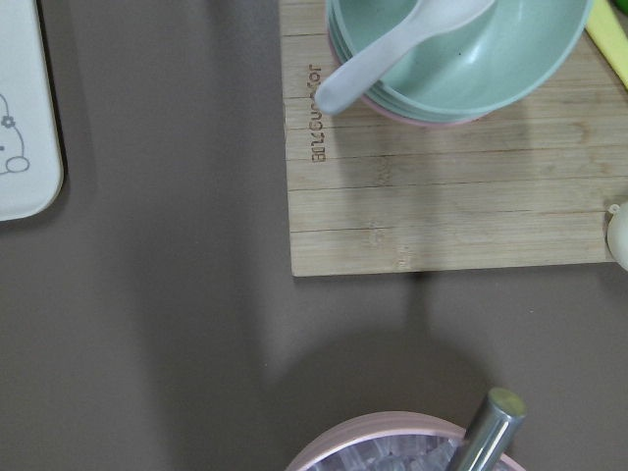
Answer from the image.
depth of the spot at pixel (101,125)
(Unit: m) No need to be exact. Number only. 0.35
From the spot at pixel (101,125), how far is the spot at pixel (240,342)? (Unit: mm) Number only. 199
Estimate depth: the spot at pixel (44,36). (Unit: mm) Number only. 346
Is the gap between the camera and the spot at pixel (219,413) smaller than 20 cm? No
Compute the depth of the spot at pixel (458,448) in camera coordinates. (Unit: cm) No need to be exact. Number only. 23
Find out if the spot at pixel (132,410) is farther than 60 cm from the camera No
